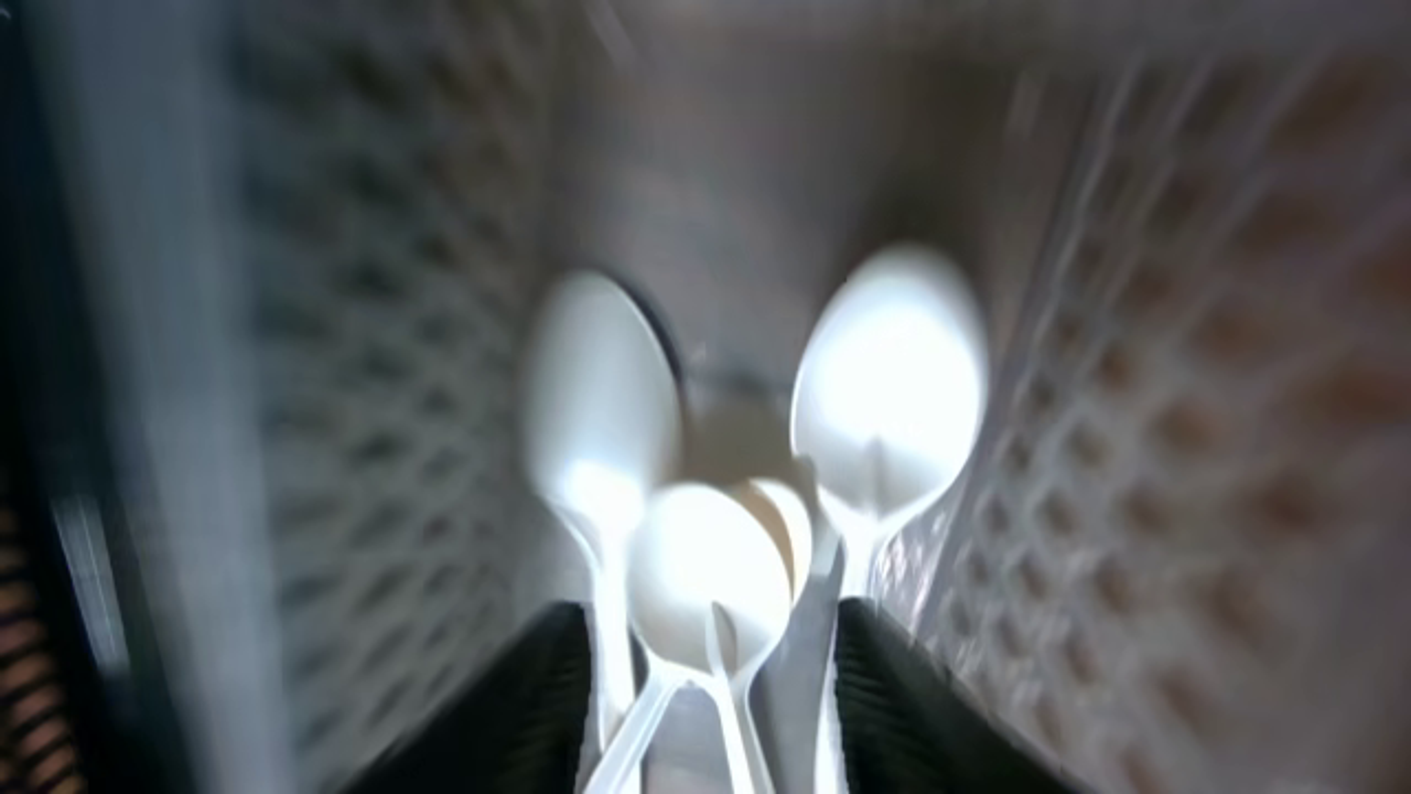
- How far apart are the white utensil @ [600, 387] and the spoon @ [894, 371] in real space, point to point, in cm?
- 6.5 cm
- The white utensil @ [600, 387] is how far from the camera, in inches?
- 6.5 in
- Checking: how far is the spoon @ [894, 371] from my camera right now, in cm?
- 14.9 cm
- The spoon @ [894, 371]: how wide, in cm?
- 3.9 cm
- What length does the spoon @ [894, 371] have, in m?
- 0.069 m
